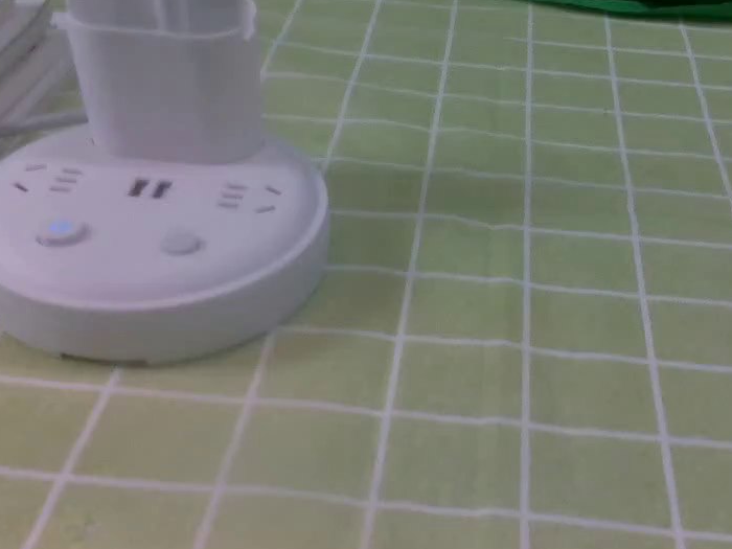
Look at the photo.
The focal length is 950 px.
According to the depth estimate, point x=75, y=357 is 349 mm from the camera.
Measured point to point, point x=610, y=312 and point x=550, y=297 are 25 mm apart.
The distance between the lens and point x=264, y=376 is 345 mm.
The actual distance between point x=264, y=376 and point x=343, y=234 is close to 95 mm.
